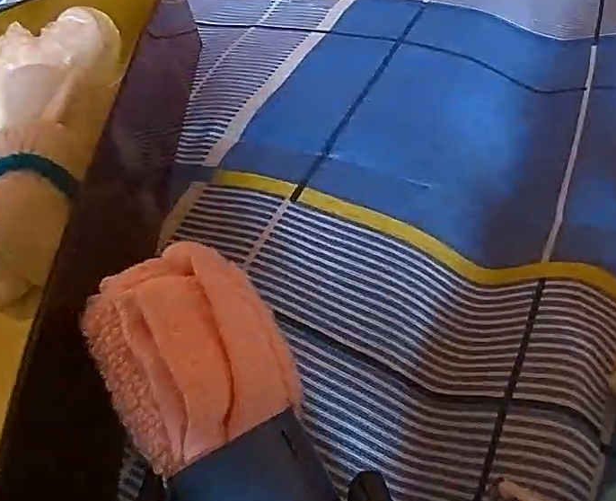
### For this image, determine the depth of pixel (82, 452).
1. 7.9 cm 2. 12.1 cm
2

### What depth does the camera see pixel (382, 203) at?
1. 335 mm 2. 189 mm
2

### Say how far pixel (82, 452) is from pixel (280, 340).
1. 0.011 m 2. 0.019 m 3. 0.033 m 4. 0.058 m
4

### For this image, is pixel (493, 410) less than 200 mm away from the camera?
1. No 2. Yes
2

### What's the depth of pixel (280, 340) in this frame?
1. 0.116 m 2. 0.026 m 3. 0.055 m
1

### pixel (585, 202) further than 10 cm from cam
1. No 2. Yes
2

